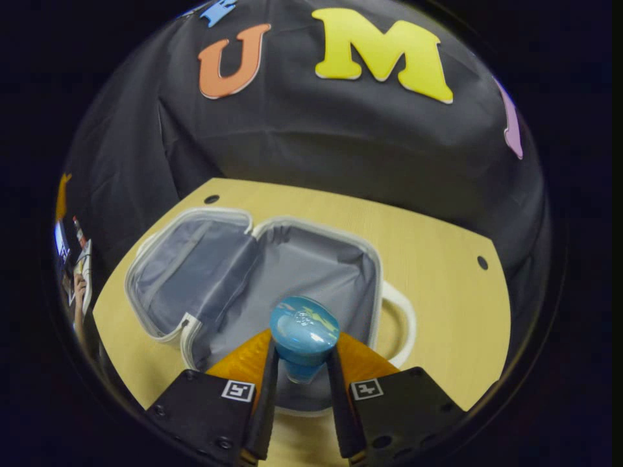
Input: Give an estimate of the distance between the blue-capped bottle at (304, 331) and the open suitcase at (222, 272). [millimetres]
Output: Just about 226 millimetres.
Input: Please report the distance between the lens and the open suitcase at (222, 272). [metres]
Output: That's 0.285 metres.
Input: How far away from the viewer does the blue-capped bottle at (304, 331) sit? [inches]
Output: Roughly 4.0 inches from the viewpoint.
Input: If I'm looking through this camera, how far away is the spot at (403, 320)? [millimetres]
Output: About 279 millimetres.
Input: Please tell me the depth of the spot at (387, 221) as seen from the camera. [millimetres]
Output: About 486 millimetres.
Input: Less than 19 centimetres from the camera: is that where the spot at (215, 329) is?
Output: No
